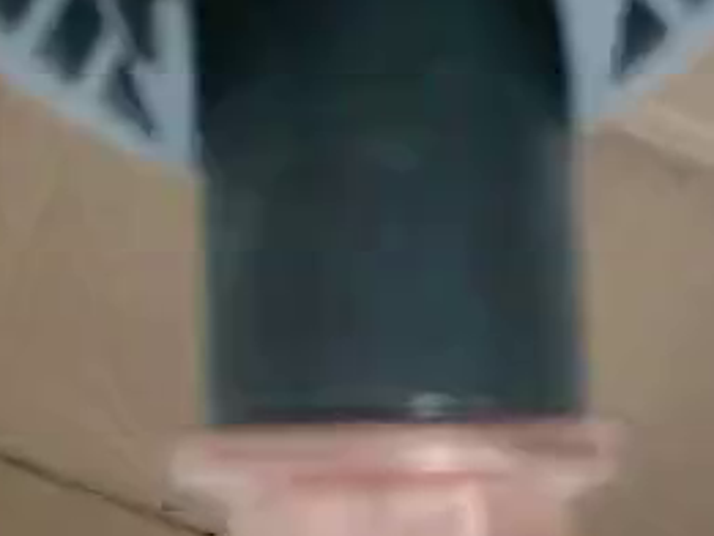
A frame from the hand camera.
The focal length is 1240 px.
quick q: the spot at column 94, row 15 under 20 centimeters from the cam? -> yes
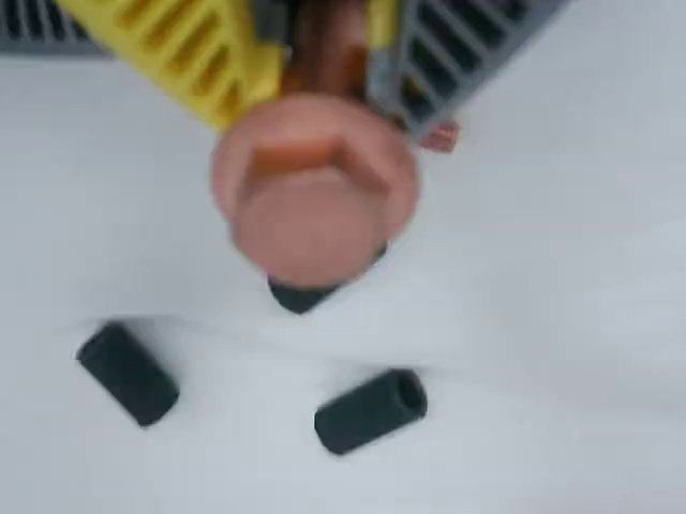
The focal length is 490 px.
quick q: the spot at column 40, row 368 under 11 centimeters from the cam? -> no
